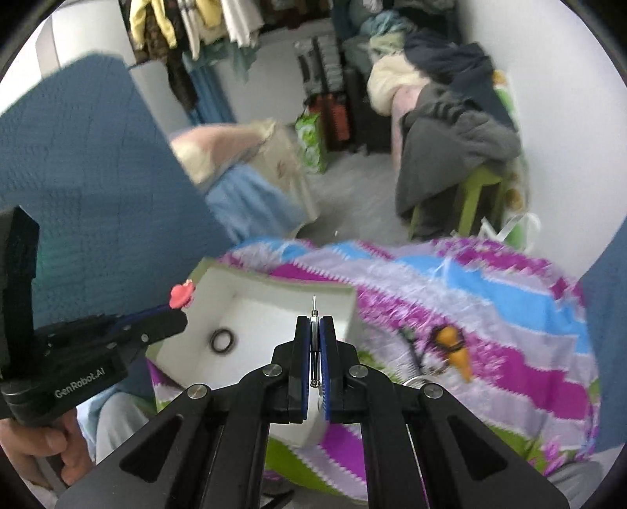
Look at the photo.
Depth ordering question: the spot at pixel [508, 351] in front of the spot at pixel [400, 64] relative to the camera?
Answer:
yes
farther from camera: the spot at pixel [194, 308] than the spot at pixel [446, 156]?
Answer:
no
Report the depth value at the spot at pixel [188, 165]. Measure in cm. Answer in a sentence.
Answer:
The spot at pixel [188, 165] sits about 38.5 cm away.
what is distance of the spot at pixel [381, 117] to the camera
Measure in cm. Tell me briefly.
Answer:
117.5 cm.
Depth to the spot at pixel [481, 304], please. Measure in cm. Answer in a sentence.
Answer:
The spot at pixel [481, 304] sits about 28.8 cm away.
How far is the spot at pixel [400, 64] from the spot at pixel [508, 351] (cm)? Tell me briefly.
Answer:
About 111.0 cm.
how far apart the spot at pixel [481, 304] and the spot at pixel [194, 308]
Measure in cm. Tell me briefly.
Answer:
Around 43.3 cm, point to point.
